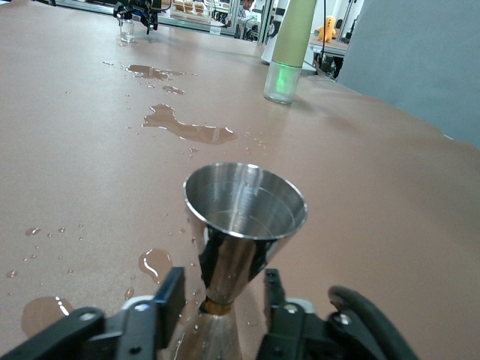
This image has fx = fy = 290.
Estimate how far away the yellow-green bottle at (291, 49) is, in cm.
62.7
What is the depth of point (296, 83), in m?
0.673
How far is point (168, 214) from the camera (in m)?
0.274
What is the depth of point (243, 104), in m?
0.613
